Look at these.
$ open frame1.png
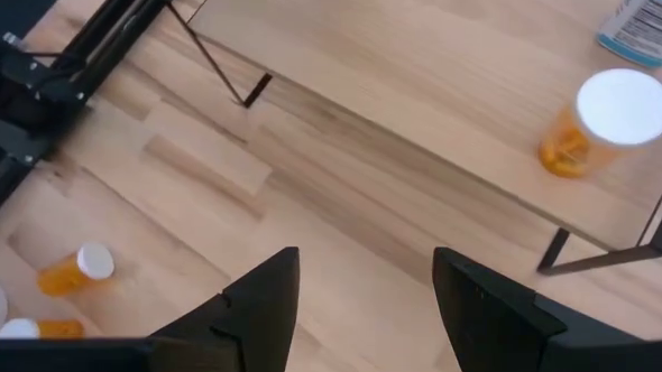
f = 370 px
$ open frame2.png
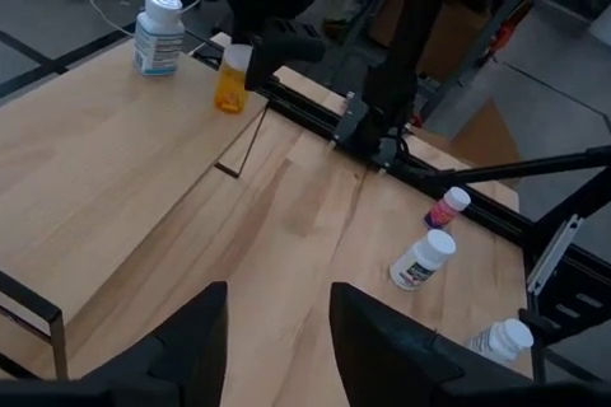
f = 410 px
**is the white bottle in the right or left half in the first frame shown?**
right

